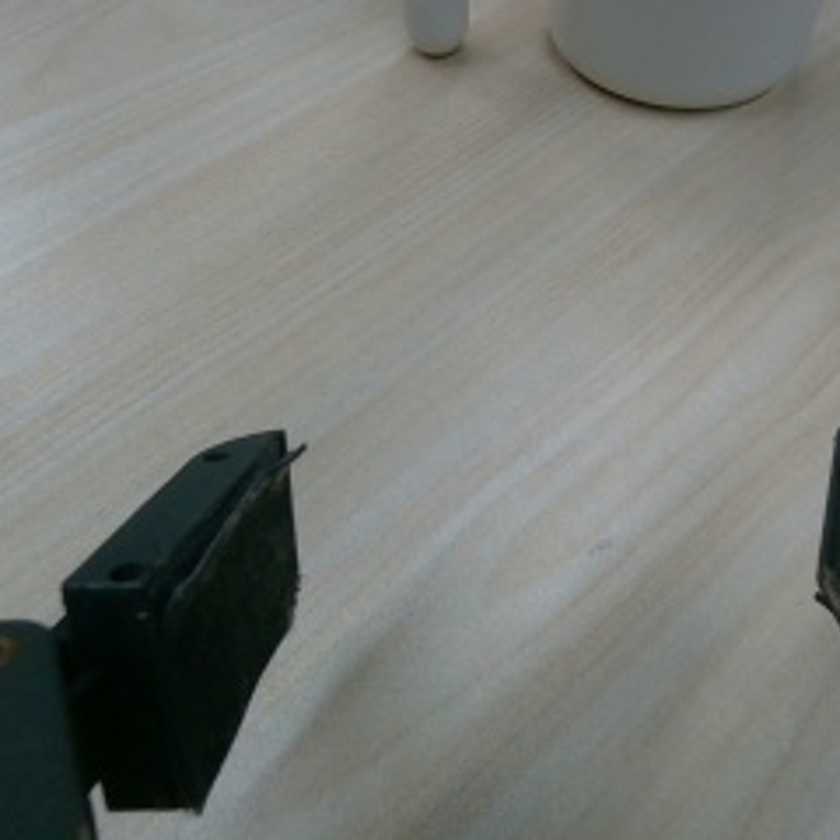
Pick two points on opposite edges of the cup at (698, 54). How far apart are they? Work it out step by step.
Physical size: about 6.3 cm
Edge pixels: (561, 54), (803, 54)
Size in pixels = 803 - 561 = 242 px
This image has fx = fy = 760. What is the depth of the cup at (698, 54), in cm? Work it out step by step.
Depth = focal length * physical size / size in pixels = 760 * 6.3 / 242 = 19.8 cm
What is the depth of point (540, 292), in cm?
16.5
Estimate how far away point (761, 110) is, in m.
0.201
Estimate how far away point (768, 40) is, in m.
0.185
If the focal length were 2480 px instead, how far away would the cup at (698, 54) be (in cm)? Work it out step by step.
Depth = focal length * physical size / size in pixels = 2480 * 6.3 / 242 = 64.6 cm
